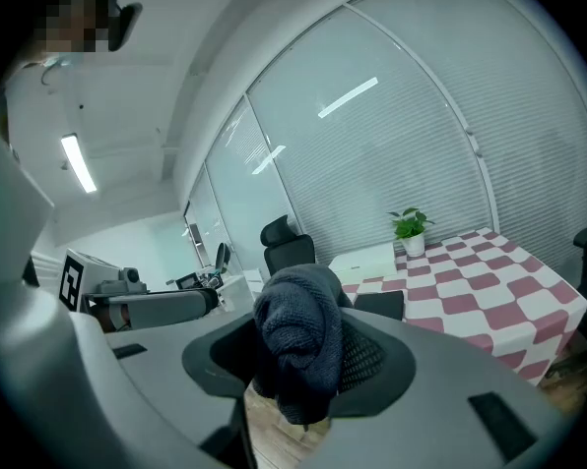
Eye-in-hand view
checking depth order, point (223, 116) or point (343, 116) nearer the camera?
point (343, 116)
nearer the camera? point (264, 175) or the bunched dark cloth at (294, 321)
bunched dark cloth at (294, 321)
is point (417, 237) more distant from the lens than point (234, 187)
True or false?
false
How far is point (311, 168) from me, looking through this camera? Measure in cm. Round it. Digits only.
89
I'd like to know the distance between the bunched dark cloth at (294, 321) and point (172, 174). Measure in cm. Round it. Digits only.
434
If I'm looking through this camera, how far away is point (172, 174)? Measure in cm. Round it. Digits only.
289
